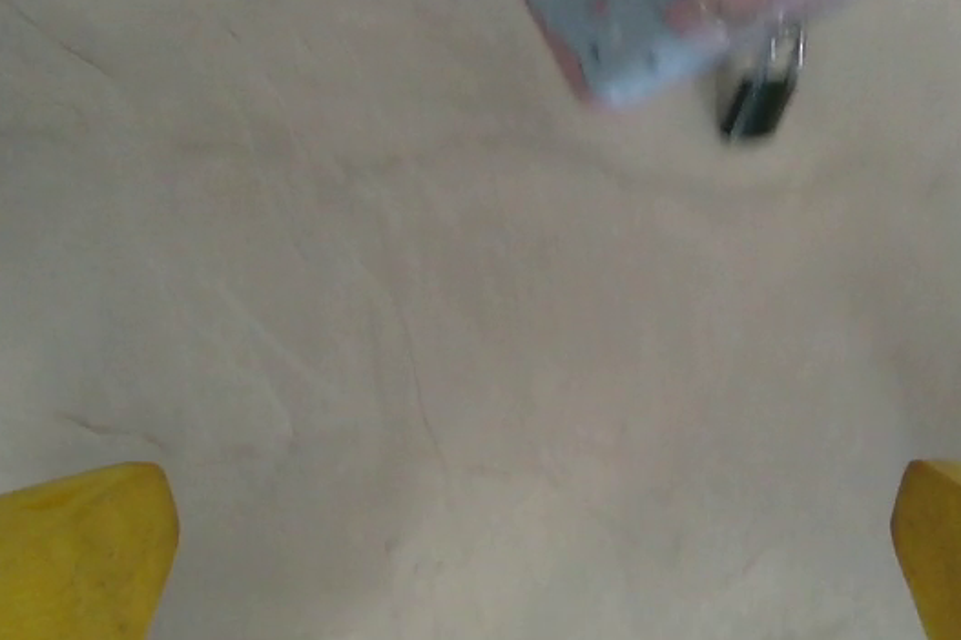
If an object at the centre and the padlock at (757, 101) were listed from right to left, would the padlock at (757, 101) be listed after or before the centre object?
[A] before
[B] after
A
In a per-half count of items, which half's total, right or left, does the padlock at (757, 101) not add to?
[A] right
[B] left
B
